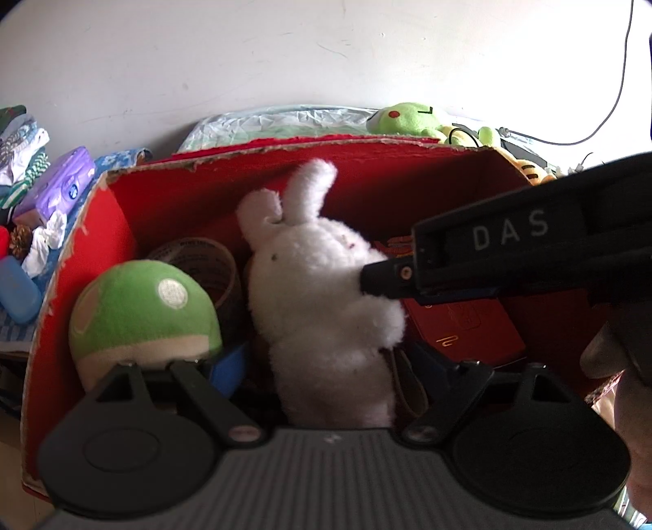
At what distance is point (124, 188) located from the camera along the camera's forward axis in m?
0.156

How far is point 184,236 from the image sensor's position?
0.202 meters

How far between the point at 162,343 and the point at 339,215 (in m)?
0.156

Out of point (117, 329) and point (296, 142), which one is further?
point (296, 142)

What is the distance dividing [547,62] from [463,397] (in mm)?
797

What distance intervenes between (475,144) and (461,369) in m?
0.351

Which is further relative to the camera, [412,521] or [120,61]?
[120,61]

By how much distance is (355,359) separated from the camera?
0.128 metres

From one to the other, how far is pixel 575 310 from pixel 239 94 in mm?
594

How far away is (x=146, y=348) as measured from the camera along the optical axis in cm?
9.4

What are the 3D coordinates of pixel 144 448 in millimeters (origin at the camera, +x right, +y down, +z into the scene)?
(-40, 37, 46)

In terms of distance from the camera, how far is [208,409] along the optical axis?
0.066m

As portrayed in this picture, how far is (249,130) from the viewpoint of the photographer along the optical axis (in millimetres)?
452

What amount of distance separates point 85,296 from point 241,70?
20.47 inches

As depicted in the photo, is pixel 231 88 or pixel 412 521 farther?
pixel 231 88

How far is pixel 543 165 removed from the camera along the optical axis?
1.551 ft

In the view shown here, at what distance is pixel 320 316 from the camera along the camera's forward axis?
0.439 feet

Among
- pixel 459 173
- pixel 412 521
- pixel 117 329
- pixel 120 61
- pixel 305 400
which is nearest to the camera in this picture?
pixel 412 521

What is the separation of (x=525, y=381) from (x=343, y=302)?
3.23 inches

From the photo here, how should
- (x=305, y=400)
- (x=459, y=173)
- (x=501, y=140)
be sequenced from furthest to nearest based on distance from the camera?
1. (x=501, y=140)
2. (x=459, y=173)
3. (x=305, y=400)

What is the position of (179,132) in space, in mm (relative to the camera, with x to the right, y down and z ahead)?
(-320, -283, 512)

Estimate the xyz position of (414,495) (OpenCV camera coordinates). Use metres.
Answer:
(0.014, 0.039, 0.041)

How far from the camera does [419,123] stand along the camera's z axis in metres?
0.370
